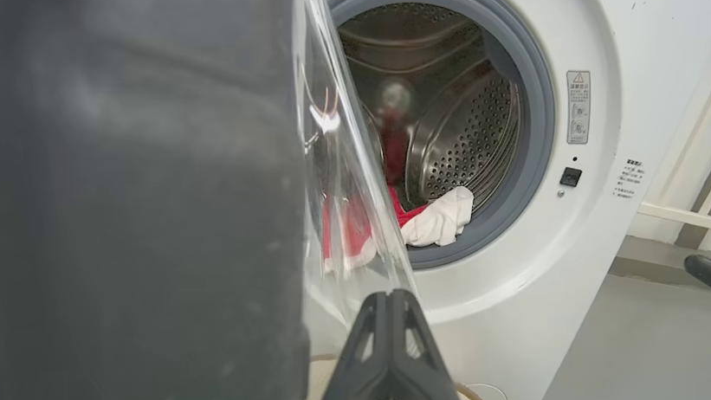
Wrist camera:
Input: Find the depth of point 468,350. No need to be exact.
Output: 22 inches
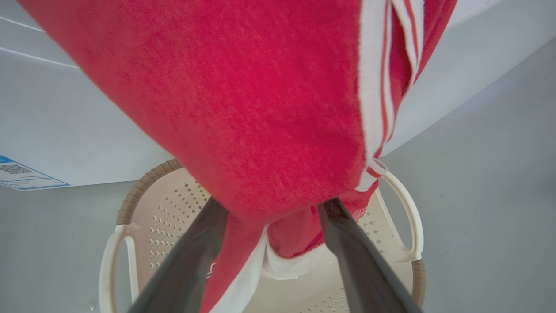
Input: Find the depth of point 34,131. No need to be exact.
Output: 6 inches
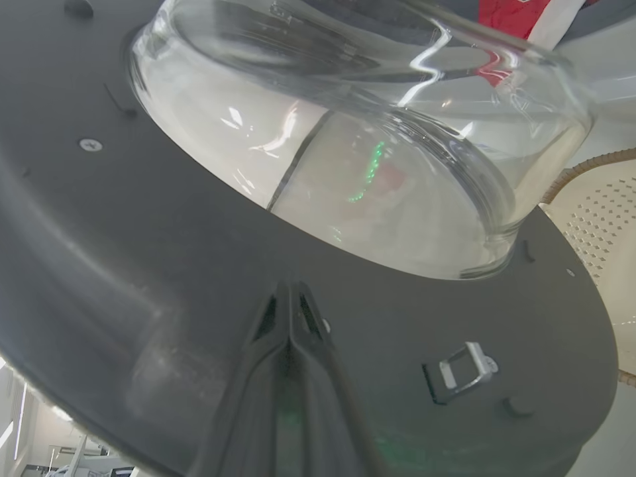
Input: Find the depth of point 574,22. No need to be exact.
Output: 10 inches
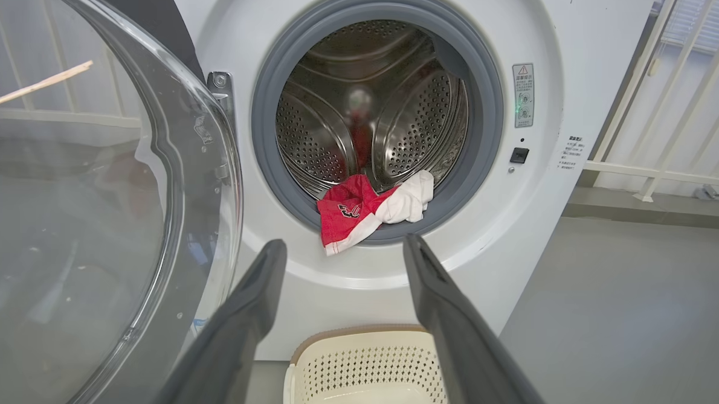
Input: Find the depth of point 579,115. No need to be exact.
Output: 14 inches
